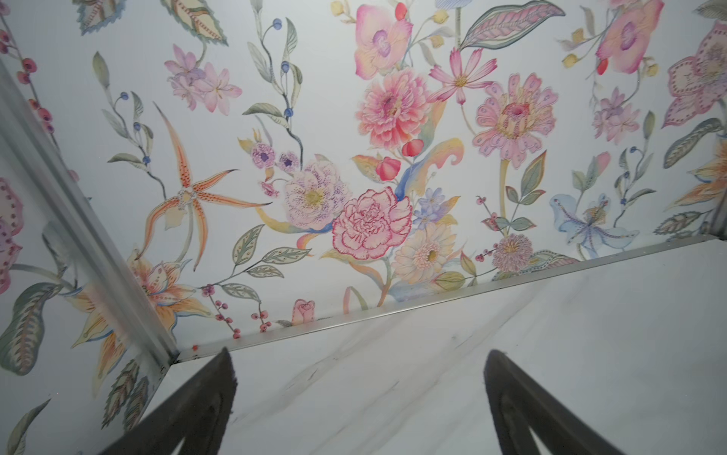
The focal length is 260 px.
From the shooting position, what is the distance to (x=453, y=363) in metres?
0.396

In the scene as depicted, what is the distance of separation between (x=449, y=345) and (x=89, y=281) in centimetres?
58.4

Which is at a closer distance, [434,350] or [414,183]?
[434,350]

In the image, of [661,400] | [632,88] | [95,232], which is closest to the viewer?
[661,400]

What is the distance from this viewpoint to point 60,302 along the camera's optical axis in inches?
14.21

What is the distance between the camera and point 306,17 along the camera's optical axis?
0.344 m

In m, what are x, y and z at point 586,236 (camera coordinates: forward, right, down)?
(0.564, 0.486, 0.018)

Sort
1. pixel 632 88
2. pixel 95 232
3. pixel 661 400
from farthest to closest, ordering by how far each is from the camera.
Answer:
pixel 632 88 → pixel 95 232 → pixel 661 400

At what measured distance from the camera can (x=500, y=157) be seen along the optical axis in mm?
469

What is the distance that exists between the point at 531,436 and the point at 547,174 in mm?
536

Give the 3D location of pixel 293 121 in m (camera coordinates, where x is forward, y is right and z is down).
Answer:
(0.393, -0.108, -0.155)

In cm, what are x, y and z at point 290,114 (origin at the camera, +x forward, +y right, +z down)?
(38.9, -11.2, -16.3)

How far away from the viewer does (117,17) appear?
12.38 inches

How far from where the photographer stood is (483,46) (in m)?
0.391

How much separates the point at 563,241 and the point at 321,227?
51.9cm

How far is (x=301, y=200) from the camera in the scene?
17.53 inches

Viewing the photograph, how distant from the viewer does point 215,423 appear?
84mm

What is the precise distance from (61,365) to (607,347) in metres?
0.773

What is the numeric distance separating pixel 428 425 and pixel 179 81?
54.6cm

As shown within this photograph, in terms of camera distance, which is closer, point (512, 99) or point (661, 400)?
point (661, 400)

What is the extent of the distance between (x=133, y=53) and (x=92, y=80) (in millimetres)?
68

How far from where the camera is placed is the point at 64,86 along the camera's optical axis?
33.2 cm

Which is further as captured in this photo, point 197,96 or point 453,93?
point 453,93
